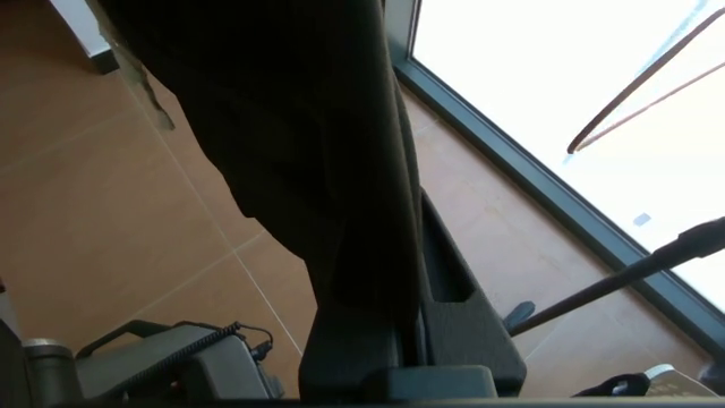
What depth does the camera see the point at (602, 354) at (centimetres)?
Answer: Estimated at 106.2 centimetres.
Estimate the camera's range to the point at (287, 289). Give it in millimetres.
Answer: 1154 millimetres, roughly.
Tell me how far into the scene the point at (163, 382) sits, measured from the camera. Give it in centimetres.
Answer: Around 83.8 centimetres.
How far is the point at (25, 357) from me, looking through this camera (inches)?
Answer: 13.8 inches or so.
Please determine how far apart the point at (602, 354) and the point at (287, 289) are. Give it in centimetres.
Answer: Just about 96.1 centimetres.
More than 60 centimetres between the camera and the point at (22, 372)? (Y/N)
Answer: N
